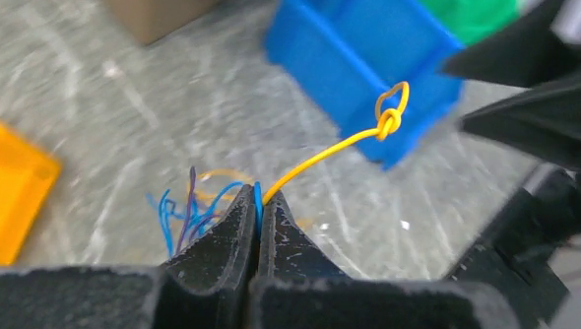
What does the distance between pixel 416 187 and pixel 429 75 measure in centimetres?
14.8

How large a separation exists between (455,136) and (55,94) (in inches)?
20.06

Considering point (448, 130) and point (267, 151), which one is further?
point (448, 130)

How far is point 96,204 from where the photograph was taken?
411 mm

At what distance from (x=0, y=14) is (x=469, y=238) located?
2.001ft

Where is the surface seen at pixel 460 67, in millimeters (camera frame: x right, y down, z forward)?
(138, -79, 345)

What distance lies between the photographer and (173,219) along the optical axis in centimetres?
43.0

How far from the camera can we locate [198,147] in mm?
469

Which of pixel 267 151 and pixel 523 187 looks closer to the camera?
pixel 267 151

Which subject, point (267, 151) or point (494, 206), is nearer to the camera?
point (267, 151)

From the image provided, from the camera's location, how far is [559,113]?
0.865 ft

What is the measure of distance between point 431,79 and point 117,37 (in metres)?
0.395

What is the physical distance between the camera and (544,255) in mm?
560

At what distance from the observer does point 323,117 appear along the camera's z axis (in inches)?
21.29

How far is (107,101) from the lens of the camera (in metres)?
0.454

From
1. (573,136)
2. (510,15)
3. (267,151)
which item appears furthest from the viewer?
(510,15)

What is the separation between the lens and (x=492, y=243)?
0.549 meters

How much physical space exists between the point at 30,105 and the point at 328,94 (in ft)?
1.065

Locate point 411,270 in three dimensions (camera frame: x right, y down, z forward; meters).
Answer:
(0.139, 0.122, 0.498)

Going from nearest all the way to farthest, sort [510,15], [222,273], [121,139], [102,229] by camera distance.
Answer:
[222,273]
[102,229]
[121,139]
[510,15]

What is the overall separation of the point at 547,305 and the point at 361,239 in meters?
0.257

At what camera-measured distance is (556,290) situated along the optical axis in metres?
0.552

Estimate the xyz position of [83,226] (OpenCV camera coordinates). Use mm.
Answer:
(-197, 58, 400)
